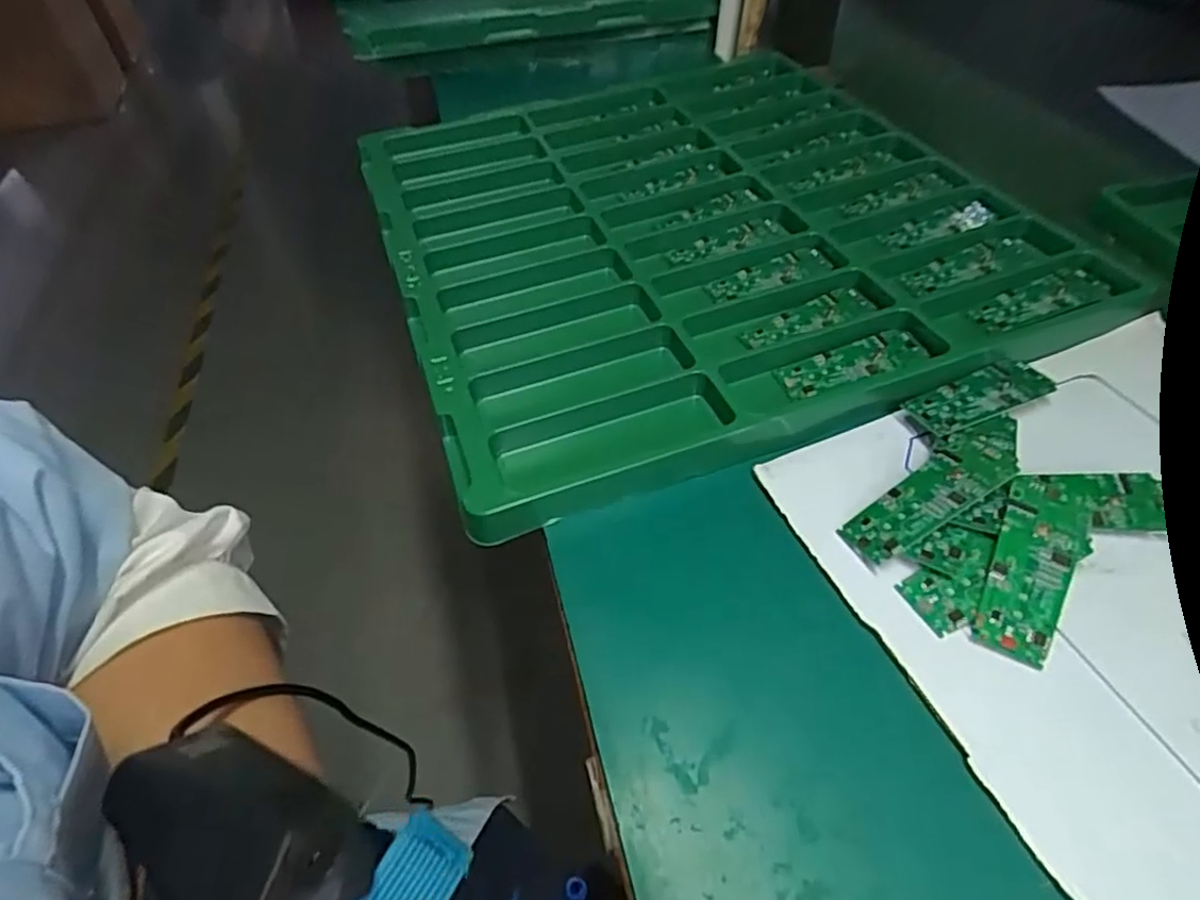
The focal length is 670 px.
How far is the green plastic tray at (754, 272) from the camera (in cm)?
42.9
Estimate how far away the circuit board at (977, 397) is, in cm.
31.3
